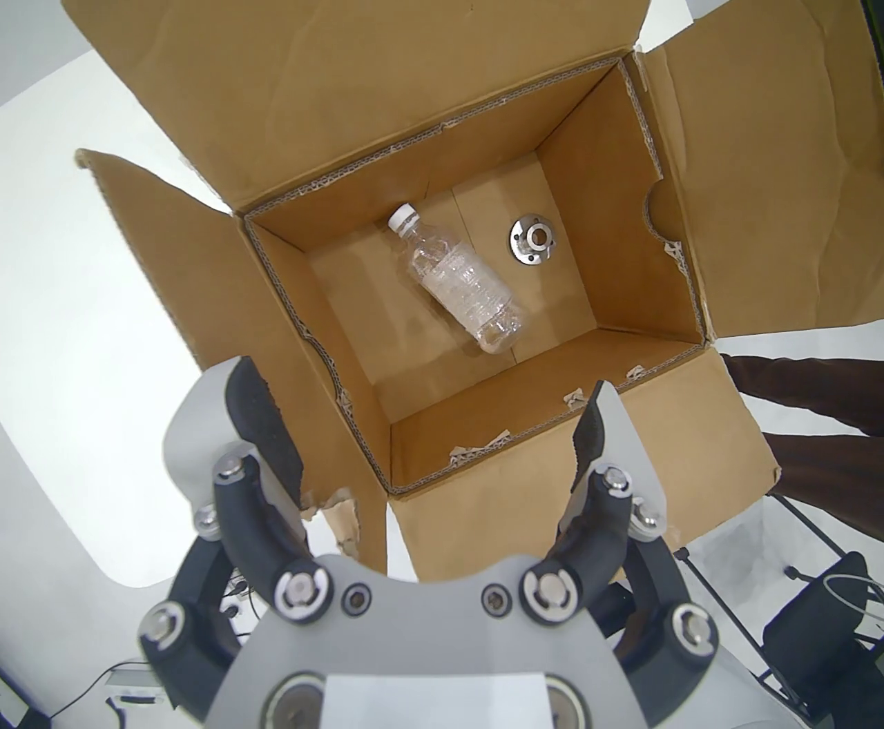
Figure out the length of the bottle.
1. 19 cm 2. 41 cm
1
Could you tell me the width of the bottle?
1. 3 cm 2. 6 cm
2
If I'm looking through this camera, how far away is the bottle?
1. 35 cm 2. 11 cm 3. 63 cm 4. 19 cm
1
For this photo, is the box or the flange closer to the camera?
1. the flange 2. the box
2
